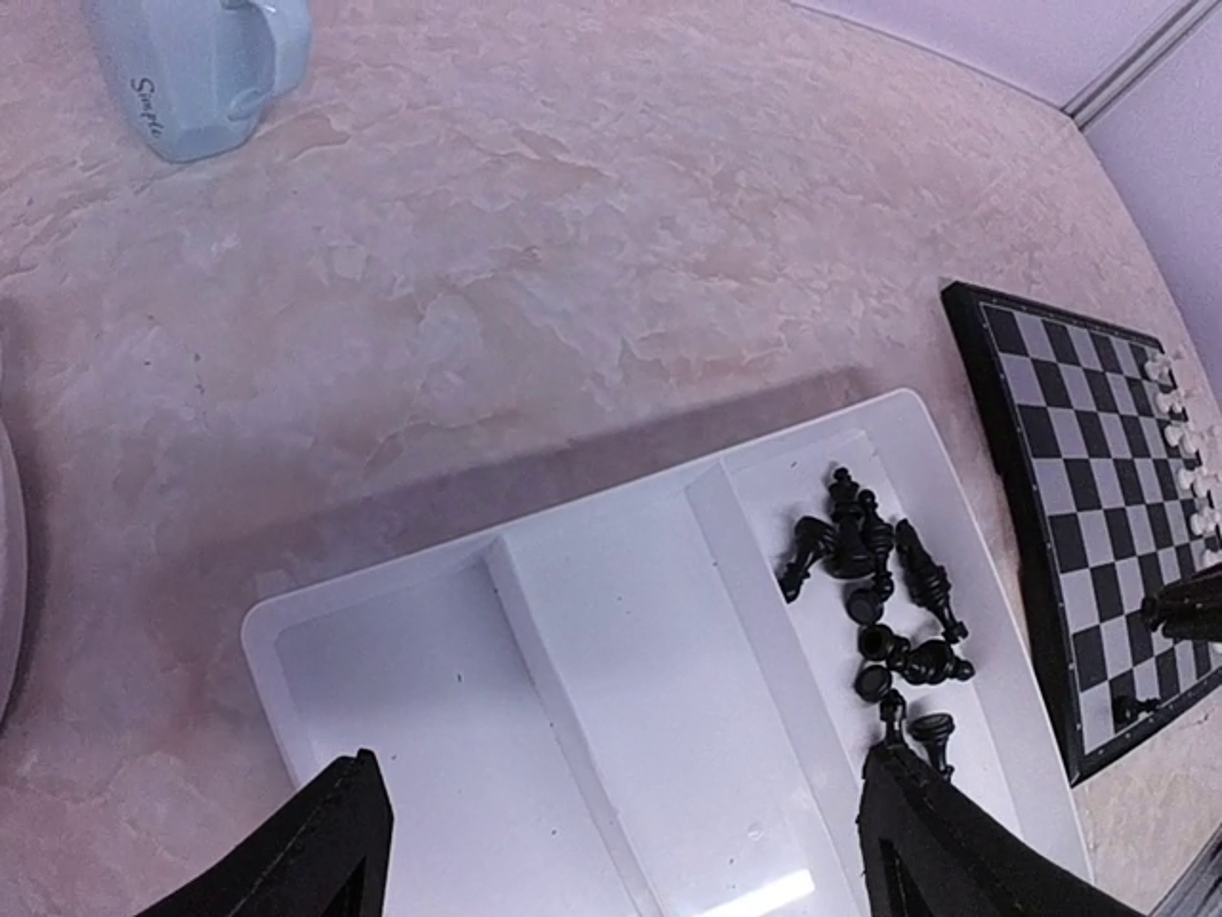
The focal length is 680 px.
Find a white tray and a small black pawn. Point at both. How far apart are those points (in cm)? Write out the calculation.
White tray: at (592, 698), depth: about 21.8 cm
Small black pawn: at (812, 533), depth: about 25.1 cm
Gap across the image: about 9.8 cm
Depth gap = 25.1 - 21.8 = 3.3 cm
Distance = sqrt(gap across the image^2 + depth gap^2) = sqrt(9.8^2 + 3.3^2) = 10.3 cm
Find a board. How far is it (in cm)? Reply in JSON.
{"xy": [1089, 467], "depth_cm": 33.0}
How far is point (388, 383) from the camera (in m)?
0.23
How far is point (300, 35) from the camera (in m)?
0.17
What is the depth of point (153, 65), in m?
0.17
